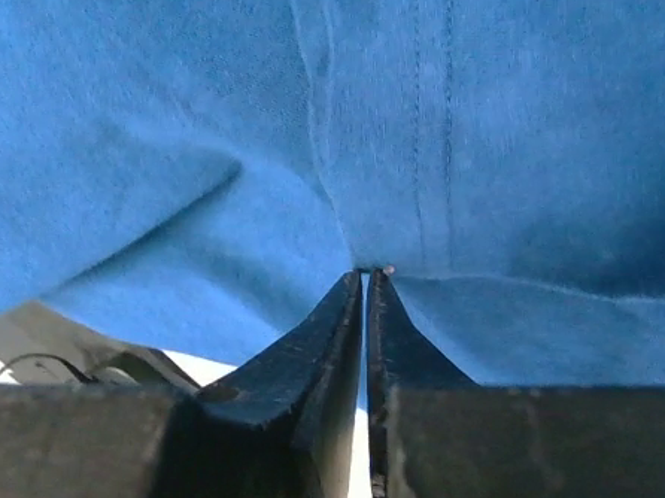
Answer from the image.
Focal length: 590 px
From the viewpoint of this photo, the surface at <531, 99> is 4.2 in away.
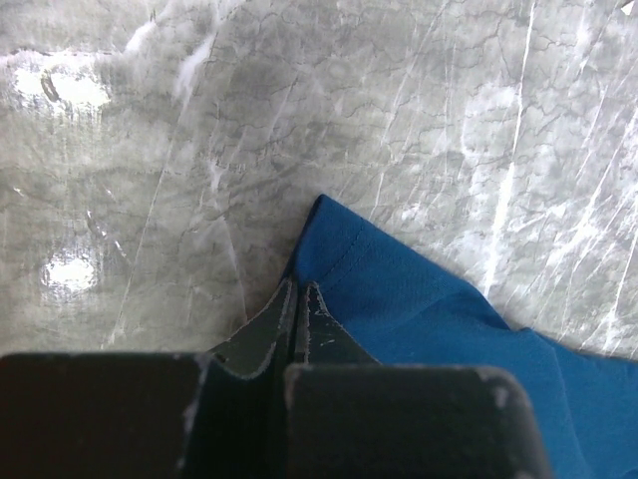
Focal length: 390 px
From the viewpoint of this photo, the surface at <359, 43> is 5.3 in away.
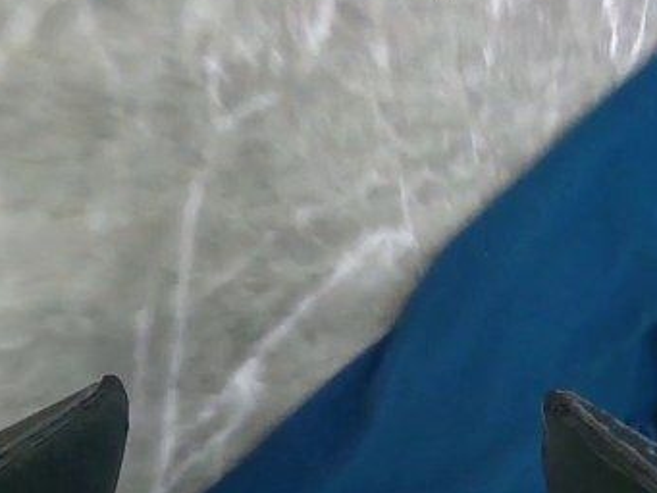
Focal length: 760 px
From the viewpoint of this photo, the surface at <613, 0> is 14.5 in away.
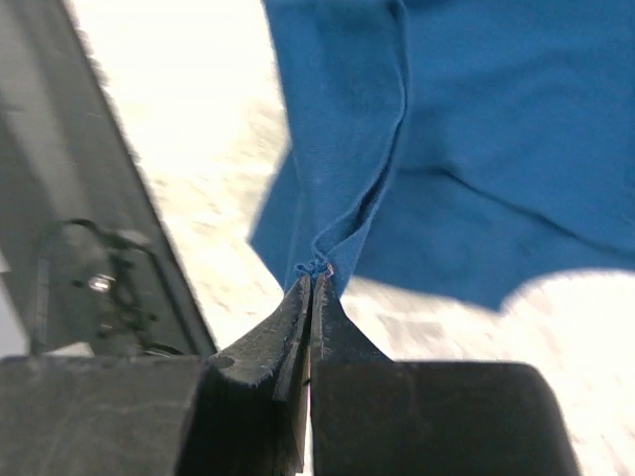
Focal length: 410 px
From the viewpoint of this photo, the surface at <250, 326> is 11.8 in away.
